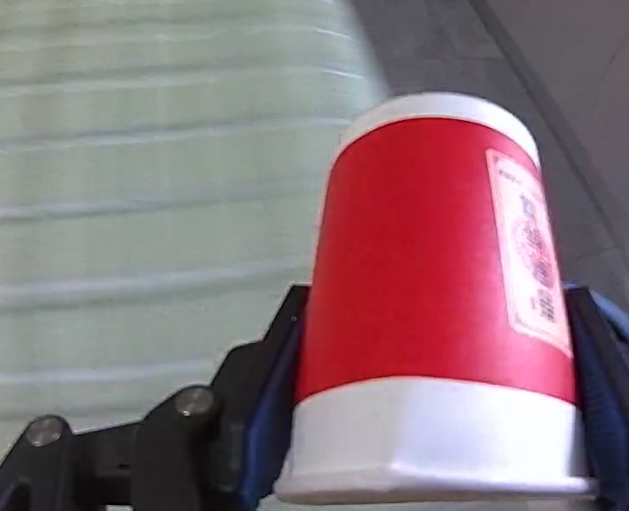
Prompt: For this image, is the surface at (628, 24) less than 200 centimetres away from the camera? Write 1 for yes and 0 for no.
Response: 1

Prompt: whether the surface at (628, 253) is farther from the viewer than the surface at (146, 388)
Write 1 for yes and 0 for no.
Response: 1

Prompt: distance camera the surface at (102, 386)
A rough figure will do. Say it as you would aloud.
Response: seventeen centimetres

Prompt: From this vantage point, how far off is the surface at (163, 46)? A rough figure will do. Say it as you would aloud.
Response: twenty-five centimetres

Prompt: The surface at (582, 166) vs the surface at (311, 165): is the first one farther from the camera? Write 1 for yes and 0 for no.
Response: 1

